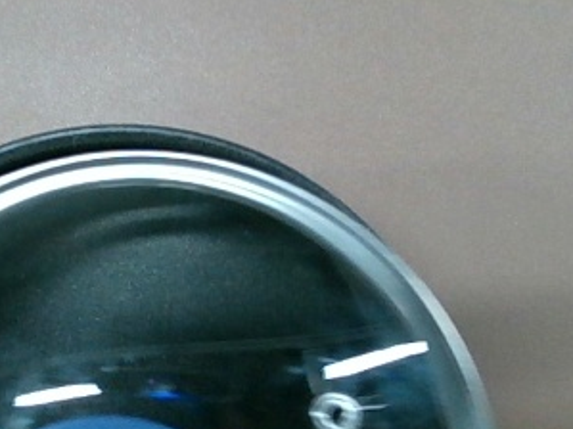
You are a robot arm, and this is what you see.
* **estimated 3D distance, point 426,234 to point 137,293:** 12.4cm
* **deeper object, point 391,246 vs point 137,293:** point 391,246
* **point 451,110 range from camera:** 27.1cm
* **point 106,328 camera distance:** 18.1cm
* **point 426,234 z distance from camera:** 27.0cm
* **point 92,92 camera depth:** 25.4cm
